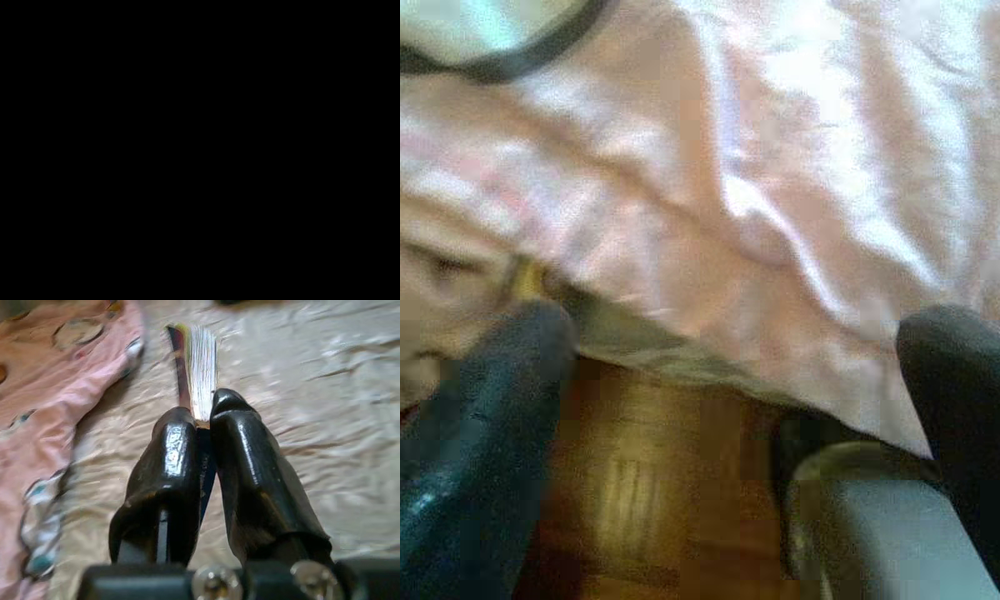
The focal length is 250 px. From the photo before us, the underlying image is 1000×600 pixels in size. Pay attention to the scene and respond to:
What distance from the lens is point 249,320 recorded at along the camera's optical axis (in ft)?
2.734

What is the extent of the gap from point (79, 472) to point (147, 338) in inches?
21.24

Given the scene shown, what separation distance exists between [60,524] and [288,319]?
85.3 centimetres

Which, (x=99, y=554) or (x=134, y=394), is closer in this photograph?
(x=99, y=554)

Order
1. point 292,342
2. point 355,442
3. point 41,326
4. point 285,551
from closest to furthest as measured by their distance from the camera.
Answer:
point 285,551 < point 355,442 < point 292,342 < point 41,326

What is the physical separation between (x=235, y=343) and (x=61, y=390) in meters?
0.512

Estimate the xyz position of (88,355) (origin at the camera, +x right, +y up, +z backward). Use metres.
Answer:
(-0.337, 0.285, -0.759)

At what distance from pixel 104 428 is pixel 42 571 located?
0.315 metres

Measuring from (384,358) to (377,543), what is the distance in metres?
0.498

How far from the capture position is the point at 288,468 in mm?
78

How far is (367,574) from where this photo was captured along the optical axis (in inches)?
2.06

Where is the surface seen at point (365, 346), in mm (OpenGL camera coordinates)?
(454, 280, -664)

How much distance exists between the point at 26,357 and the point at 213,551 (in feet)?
2.836

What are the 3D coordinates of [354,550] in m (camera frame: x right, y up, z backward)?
(0.230, -0.148, -0.361)

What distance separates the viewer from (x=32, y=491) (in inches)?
17.54

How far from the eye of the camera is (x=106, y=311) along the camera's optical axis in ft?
3.099

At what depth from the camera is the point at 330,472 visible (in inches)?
17.64

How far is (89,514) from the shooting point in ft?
1.487

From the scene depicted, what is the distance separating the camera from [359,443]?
0.478 meters

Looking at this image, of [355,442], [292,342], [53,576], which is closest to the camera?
[53,576]

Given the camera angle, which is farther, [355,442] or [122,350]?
[122,350]

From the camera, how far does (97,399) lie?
608 mm
